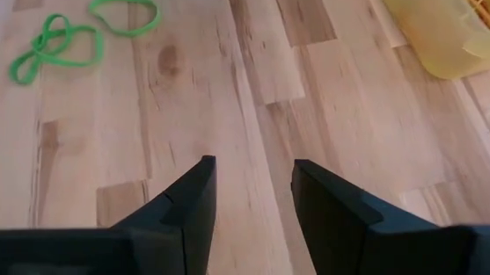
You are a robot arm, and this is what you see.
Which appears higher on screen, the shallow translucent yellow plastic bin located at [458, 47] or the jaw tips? The shallow translucent yellow plastic bin located at [458, 47].
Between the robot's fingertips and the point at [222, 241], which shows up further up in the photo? The robot's fingertips.
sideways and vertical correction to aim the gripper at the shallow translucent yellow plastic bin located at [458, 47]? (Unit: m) Right 0.149 m, then up 0.033 m.
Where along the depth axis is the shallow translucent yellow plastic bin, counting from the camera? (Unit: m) 0.199 m.
